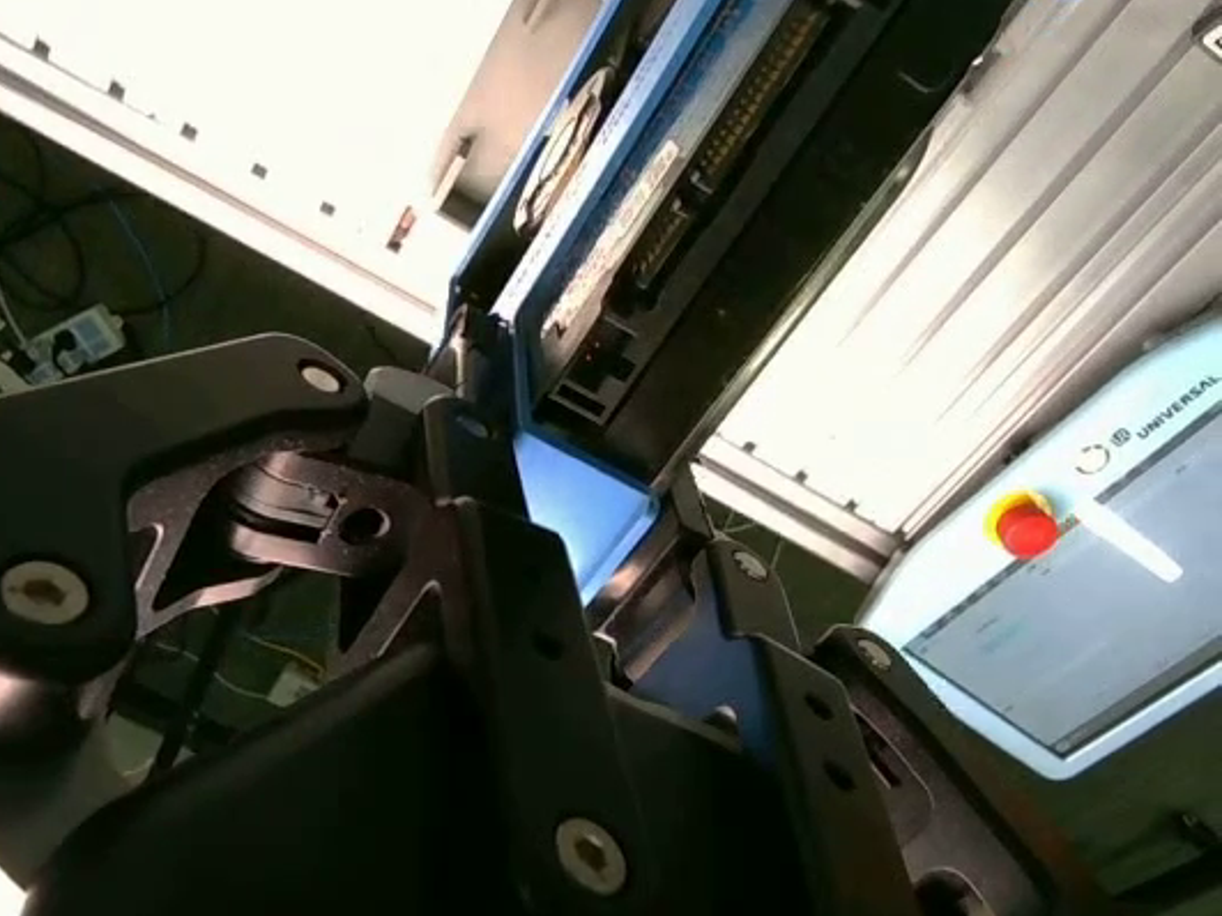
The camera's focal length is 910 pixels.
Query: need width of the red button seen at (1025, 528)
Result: 2.9 cm.
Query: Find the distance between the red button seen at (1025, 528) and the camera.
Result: 50.0 cm.
